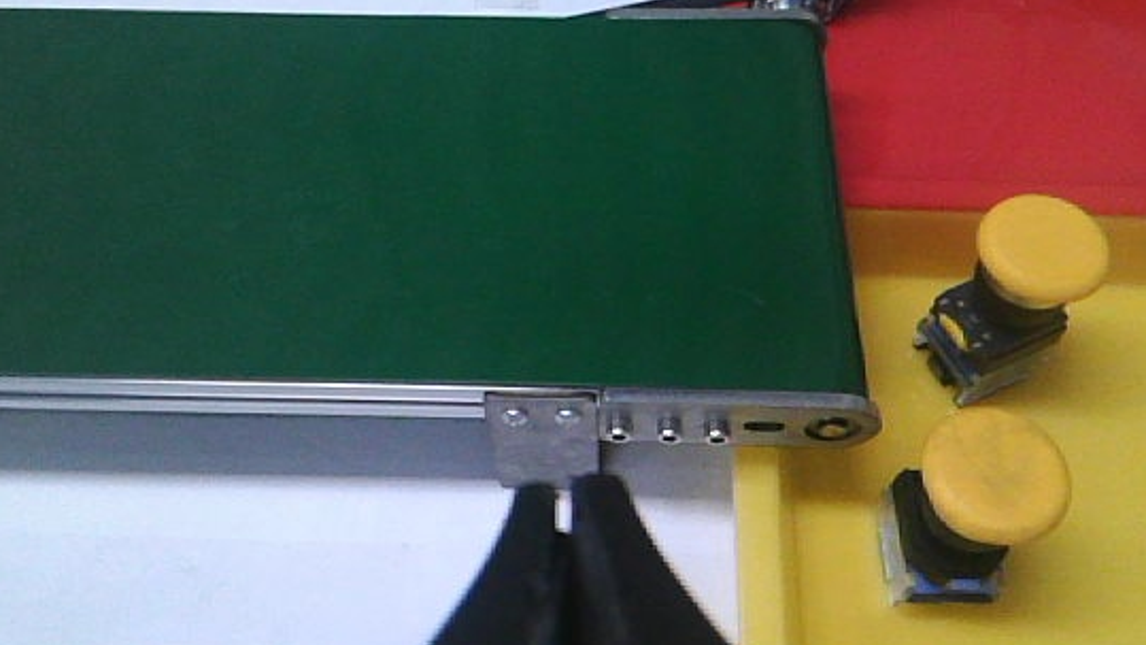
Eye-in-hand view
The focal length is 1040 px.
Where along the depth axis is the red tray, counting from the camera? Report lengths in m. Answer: 0.467 metres
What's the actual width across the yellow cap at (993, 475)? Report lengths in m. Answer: 0.037 metres
